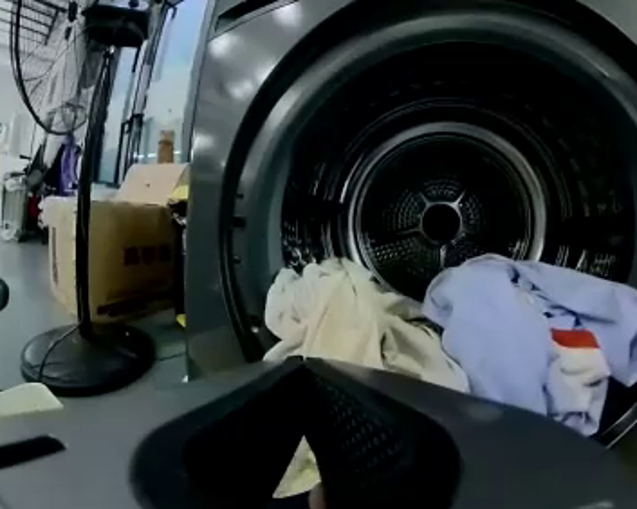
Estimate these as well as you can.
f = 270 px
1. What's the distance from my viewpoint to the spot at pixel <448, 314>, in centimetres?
23.2 centimetres
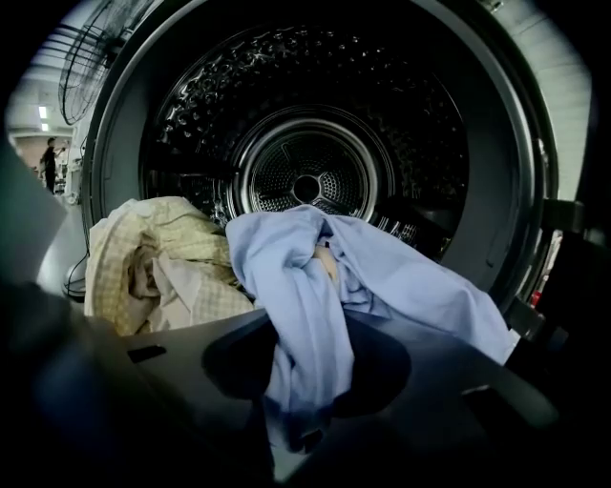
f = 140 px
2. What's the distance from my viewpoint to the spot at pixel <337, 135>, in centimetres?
41.6 centimetres
